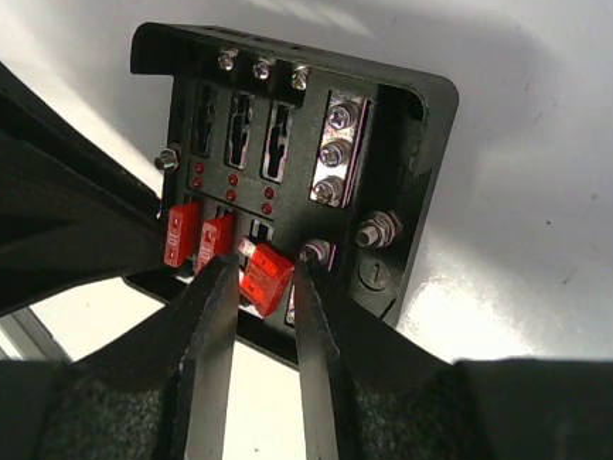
does the point at (542, 273) exceed 4.5 inches in distance from the camera
True or false?
Answer: True
Could you estimate how far the point at (343, 140) is from the camera?
Answer: 5.4 inches
Could you figure out which of the point at (85, 14) and the point at (443, 239) is farther away?
Answer: The point at (85, 14)
Tell me the distance between the camera and the point at (593, 457).
Answer: 1.2 inches
Depth to the point at (477, 300), please.
Answer: 6.5 inches
Range to the point at (555, 203)?
Answer: 5.8 inches
